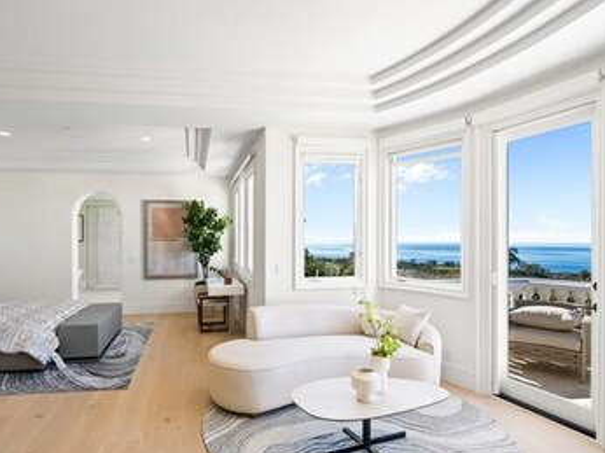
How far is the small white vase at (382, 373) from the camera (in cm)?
256.4
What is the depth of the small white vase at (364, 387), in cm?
242.0
